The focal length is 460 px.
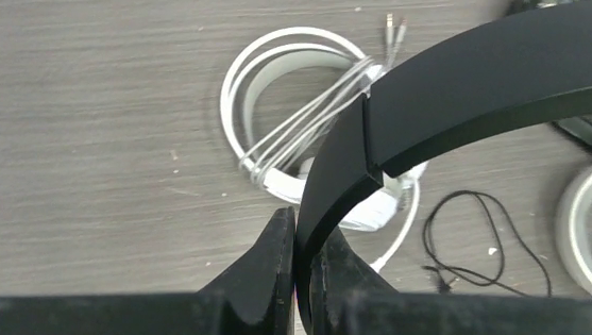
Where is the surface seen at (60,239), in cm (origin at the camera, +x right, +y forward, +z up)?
(-23.6, 46.4, -7.2)

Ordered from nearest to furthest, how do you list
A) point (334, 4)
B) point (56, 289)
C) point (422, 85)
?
point (422, 85) → point (56, 289) → point (334, 4)

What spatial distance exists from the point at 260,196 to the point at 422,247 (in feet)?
0.62

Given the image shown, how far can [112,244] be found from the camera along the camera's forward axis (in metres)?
0.47

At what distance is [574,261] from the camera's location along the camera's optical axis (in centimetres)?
48.9

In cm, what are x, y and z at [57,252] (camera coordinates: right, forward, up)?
(-23.7, 46.2, -8.5)

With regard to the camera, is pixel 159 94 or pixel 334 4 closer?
pixel 159 94

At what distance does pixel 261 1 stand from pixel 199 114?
0.15 meters

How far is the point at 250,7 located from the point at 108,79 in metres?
0.17

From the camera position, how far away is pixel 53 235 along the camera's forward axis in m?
0.46

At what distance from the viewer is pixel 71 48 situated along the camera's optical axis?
49.5 centimetres

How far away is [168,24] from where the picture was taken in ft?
1.68

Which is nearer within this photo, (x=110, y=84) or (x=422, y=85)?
(x=422, y=85)

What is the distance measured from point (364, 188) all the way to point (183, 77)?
45.1cm

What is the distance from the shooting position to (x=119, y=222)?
0.47 metres

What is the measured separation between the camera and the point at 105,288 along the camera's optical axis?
0.46 m

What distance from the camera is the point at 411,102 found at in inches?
3.34

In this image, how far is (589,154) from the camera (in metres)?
0.55

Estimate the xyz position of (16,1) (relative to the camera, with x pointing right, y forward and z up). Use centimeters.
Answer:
(-29.9, 49.5, 17.8)

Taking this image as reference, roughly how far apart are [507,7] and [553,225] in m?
0.28

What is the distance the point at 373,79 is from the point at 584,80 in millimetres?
410

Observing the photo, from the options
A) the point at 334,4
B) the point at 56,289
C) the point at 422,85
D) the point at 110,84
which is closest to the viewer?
the point at 422,85

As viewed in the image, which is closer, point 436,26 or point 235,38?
point 235,38
